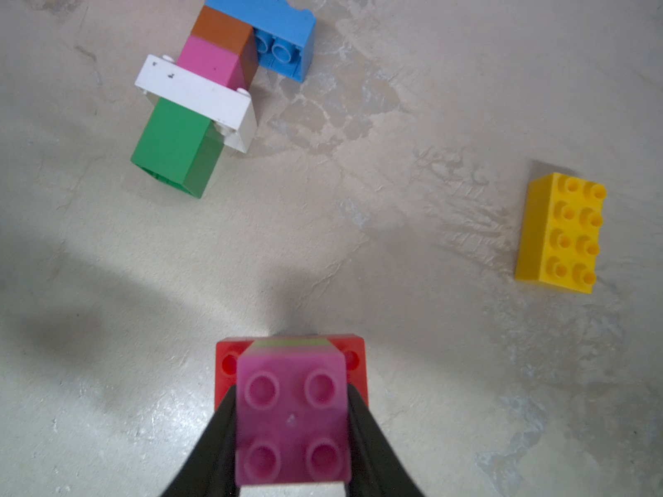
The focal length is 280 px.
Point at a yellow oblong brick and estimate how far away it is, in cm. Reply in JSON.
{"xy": [560, 232], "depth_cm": 16.6}
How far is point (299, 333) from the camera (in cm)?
18.2
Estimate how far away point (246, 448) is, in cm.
7.7
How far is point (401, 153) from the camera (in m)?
0.193
